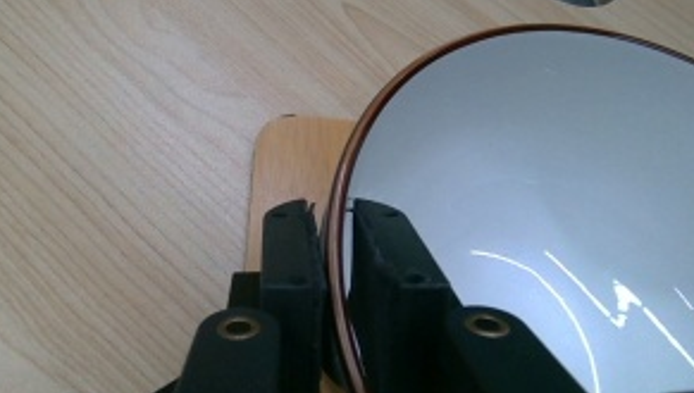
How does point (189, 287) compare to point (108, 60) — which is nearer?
point (189, 287)

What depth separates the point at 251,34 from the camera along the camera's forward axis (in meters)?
0.187

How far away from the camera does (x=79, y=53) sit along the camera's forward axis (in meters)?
0.166

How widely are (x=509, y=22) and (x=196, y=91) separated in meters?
0.132

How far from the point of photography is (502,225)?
0.127 metres

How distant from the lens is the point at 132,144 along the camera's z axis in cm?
15.6

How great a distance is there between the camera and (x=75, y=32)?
0.169 metres

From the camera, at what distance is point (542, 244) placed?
13.0 cm

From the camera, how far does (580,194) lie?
12.5cm

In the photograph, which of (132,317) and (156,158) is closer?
(132,317)

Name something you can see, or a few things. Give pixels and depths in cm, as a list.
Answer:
- small square wooden board [289, 165]: 16.4 cm
- grey bowl [556, 196]: 12.6 cm

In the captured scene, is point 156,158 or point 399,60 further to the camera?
point 399,60

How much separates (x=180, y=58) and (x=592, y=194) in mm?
132

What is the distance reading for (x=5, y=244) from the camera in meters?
0.133

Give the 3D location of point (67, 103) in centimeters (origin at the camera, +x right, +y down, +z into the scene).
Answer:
(-8.9, -3.0, 15.7)

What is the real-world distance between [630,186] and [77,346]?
0.139 m

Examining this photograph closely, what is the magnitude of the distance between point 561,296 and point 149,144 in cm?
12.4

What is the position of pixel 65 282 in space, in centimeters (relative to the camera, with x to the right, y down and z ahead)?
(-7.7, 2.3, 13.3)
